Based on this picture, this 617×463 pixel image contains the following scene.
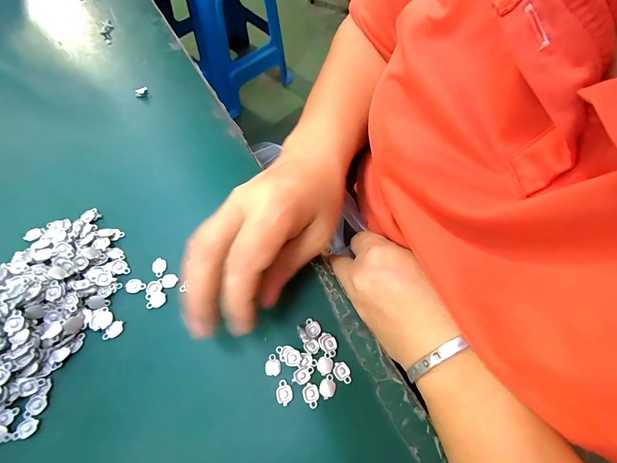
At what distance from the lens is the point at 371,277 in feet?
0.67

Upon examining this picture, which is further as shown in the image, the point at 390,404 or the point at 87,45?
the point at 87,45

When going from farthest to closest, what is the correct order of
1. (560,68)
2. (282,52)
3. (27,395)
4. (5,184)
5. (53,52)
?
(282,52)
(53,52)
(5,184)
(27,395)
(560,68)

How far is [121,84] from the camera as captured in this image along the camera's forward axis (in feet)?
1.10

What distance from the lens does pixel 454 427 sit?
164 millimetres

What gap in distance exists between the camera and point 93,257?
0.23 meters

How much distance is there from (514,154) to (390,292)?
0.328ft

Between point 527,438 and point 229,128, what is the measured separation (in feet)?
1.01

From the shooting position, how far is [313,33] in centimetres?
149.5

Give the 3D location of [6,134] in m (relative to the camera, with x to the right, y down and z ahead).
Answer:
(-0.275, -0.088, 0.296)

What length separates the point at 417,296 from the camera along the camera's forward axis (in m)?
0.19

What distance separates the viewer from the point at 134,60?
352 millimetres

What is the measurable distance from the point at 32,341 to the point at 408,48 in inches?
11.43

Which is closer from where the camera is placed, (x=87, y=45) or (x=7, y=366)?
(x=7, y=366)

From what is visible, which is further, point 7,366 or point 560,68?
point 7,366

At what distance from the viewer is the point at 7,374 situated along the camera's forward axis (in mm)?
193

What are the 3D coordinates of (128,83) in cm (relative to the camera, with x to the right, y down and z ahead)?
(-18.6, -15.3, 33.4)

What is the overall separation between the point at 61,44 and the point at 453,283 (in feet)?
1.50

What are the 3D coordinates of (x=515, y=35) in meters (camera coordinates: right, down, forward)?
(0.086, -0.081, 0.131)

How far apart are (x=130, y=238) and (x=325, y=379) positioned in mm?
179

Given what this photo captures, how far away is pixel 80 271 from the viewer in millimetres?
226

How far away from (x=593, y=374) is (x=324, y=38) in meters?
1.65

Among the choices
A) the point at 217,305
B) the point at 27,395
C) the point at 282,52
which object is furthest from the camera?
the point at 282,52
